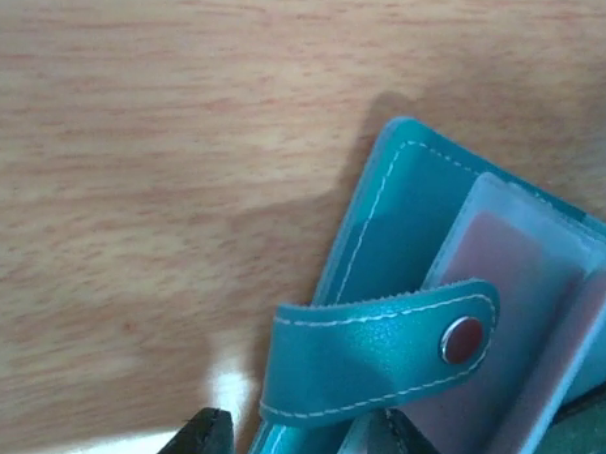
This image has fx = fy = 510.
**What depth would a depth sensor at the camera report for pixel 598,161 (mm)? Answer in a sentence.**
The distance from the camera to pixel 598,161 is 123 mm.

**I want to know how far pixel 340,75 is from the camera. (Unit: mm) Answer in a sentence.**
The range from the camera to pixel 340,75 is 94 mm.

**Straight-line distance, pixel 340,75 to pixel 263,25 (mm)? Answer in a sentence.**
The Euclidean distance from pixel 340,75 to pixel 263,25 measures 16 mm.

